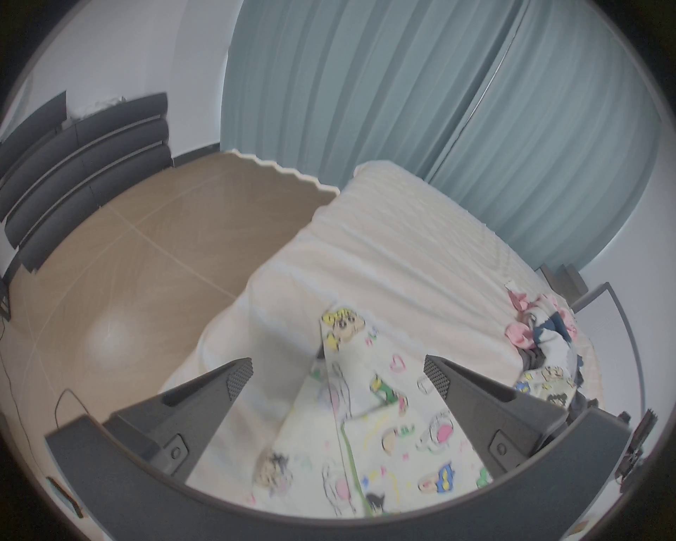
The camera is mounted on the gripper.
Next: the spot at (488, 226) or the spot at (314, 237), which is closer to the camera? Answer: The spot at (314, 237)
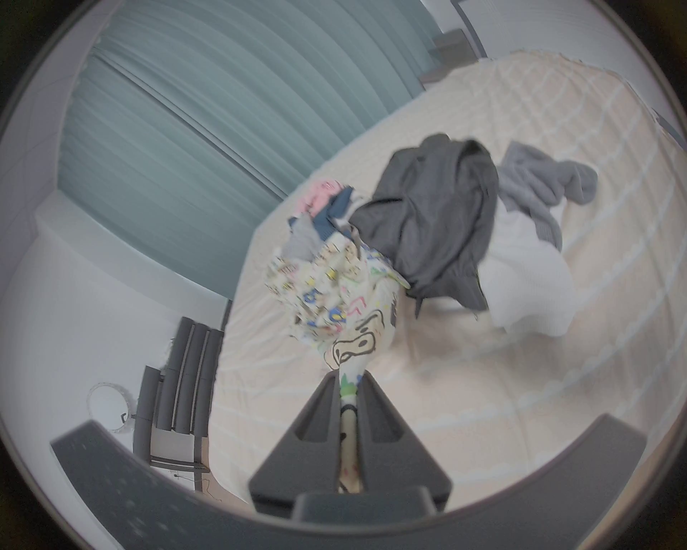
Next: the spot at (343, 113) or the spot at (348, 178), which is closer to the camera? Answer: The spot at (348, 178)
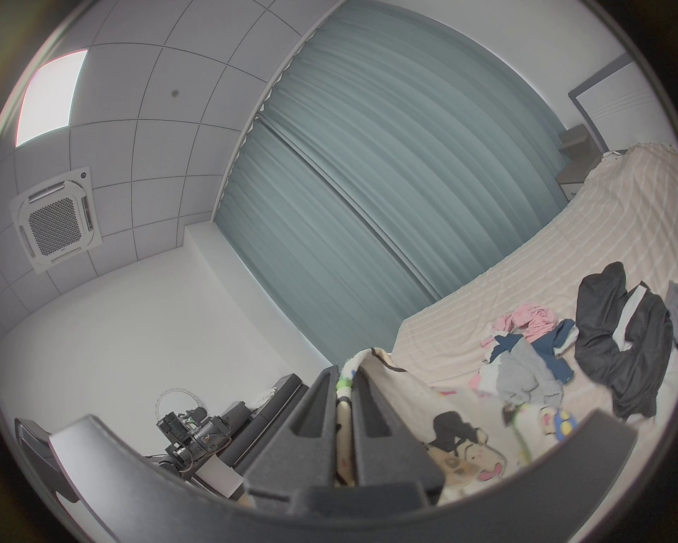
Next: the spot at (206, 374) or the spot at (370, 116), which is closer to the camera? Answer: The spot at (370, 116)
